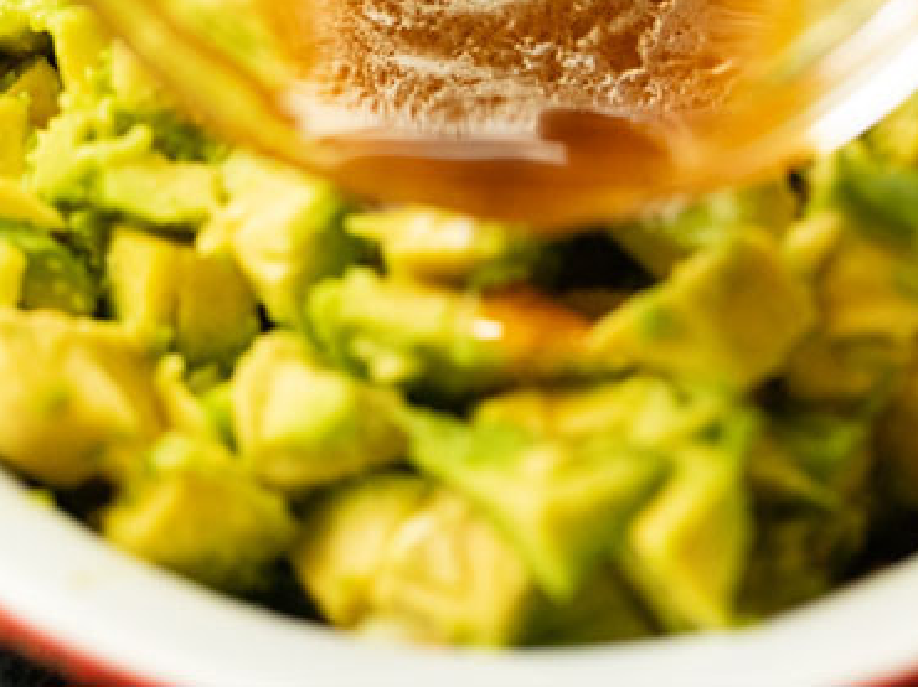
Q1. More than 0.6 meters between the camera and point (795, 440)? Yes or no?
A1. no

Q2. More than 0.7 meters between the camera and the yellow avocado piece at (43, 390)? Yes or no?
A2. no

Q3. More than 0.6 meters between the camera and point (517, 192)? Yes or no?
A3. no

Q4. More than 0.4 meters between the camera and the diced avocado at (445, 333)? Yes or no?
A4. no

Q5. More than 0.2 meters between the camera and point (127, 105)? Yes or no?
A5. yes

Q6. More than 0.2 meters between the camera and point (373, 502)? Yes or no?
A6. yes

